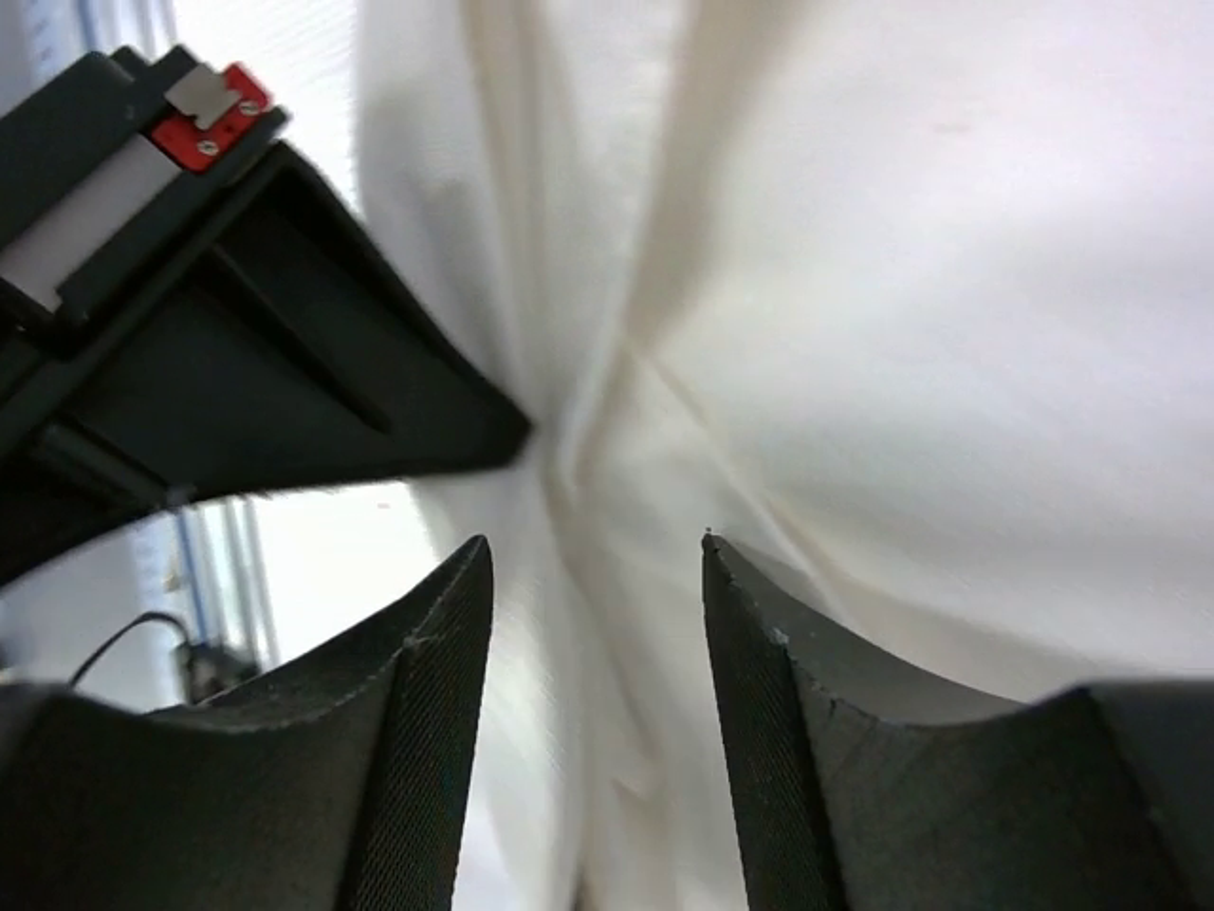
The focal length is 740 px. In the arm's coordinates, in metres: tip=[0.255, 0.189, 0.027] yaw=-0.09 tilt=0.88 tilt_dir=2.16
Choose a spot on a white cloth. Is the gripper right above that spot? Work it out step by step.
White cloth: pixel (837, 285)
Going straight down, the gripper lands at: (657, 530)
Error right in the picture ~ 0.039 m
Error up in the picture ~ 0.054 m
Picture right, in the arm's axes = (cos(yaw), sin(yaw)) = (cos(-0.09), sin(-0.09)) = (0.996, -0.090)
Picture up, in the arm's axes = (-sin(yaw), cos(yaw)) = (0.090, 0.996)
Move = error right * picture right + error up * picture up = 0.039 * (0.996, -0.090) + 0.054 * (0.090, 0.996) = (0.044, 0.050) m
Goal = tip + move = (0.255, 0.189) + (0.044, 0.050) = (0.299, 0.239) m
Length of the move = sqrt(0.044**2 + 0.050**2) = 0.067 m
Lined up (within 0.02 m)? 0.067 >= 0.02, so no
